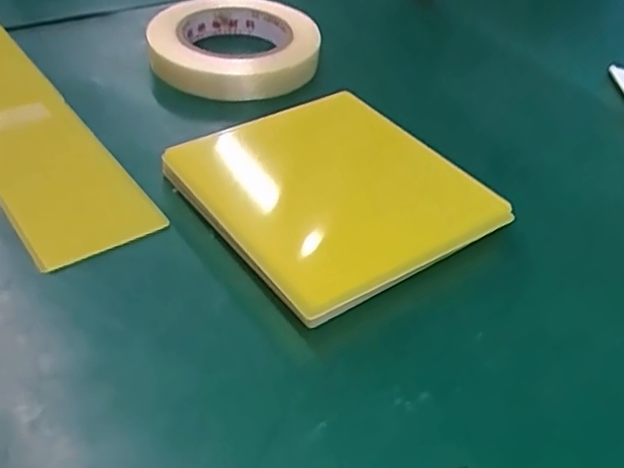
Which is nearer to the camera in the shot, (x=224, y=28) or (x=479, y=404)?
(x=479, y=404)

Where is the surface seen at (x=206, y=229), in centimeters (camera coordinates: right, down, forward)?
(-5.6, -0.2, 32.9)

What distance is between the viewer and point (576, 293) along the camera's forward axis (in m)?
0.332

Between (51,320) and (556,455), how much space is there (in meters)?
0.221

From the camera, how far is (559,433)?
26.0 centimetres

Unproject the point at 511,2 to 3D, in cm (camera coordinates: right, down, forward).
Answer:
(18.0, -21.0, 58.7)

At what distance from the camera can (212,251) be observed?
32.1 centimetres

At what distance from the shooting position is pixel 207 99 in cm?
41.7

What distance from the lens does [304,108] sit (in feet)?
1.311

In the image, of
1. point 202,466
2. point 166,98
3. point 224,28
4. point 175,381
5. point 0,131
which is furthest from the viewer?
point 224,28

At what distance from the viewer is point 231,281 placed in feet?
1.003

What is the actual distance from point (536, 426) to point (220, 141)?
23.0 centimetres

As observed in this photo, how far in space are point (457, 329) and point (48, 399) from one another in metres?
0.181

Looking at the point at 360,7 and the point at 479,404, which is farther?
the point at 360,7

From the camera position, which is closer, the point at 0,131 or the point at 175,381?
the point at 175,381

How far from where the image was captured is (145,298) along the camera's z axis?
11.43 inches

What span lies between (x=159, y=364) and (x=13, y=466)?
0.067m

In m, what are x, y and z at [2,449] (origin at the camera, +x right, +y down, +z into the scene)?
(-0.116, 0.081, 0.229)

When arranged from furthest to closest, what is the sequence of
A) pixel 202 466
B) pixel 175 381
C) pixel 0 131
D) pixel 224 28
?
pixel 224 28, pixel 0 131, pixel 175 381, pixel 202 466

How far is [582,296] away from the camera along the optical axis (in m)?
0.331

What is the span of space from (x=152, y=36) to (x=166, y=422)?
0.293m

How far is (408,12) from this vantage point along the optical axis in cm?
54.1

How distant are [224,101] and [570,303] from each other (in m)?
0.244
